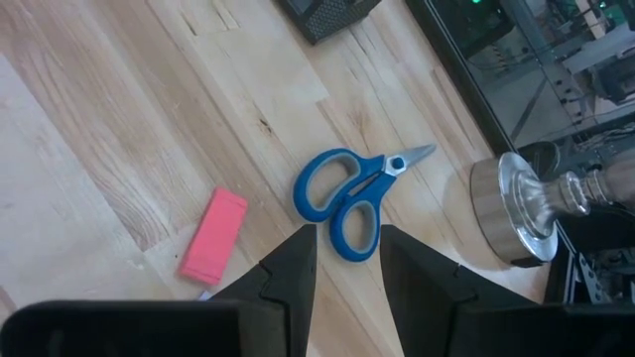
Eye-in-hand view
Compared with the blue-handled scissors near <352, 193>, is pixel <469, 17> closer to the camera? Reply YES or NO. NO
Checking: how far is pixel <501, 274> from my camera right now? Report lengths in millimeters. 336 mm
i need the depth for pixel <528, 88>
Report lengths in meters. 3.534 m
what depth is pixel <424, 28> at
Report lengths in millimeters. 406 mm
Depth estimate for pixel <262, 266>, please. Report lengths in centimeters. 7.4 cm
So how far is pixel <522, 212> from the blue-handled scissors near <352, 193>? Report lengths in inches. 8.2 in
